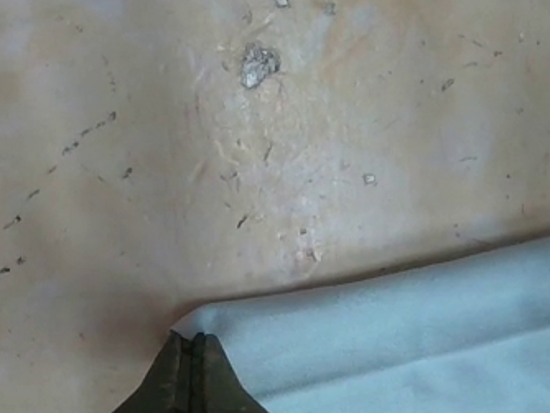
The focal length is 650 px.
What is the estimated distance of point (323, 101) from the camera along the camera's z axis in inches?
5.88

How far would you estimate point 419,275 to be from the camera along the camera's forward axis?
168 mm

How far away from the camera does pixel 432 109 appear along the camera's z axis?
161 millimetres

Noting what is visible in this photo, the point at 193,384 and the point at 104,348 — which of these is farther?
the point at 104,348

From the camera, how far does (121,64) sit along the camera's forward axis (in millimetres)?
130

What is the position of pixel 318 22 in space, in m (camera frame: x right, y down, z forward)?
(0.009, -0.039, 0.145)

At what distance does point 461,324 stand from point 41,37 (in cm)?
12.7

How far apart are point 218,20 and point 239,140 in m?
0.03

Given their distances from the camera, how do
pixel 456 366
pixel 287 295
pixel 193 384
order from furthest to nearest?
pixel 456 366 → pixel 287 295 → pixel 193 384

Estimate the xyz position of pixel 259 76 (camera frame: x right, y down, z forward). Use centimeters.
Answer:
(-0.4, -2.8, 14.2)

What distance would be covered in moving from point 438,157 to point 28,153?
0.10m

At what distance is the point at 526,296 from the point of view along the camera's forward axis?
0.18 meters

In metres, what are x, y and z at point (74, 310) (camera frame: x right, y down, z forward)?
(-0.044, 0.023, 0.137)

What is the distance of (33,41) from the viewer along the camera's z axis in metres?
0.12

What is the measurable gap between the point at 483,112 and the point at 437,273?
0.04 meters

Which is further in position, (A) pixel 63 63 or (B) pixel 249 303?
(B) pixel 249 303

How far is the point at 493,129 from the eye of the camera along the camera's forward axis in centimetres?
16.9

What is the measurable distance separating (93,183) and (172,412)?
57 mm

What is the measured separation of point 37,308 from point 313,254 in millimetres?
66

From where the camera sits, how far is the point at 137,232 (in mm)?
139

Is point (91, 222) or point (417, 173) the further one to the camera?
point (417, 173)

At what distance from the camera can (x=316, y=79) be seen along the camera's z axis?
148 mm

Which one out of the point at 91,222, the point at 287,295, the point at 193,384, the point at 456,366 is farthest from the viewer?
the point at 456,366
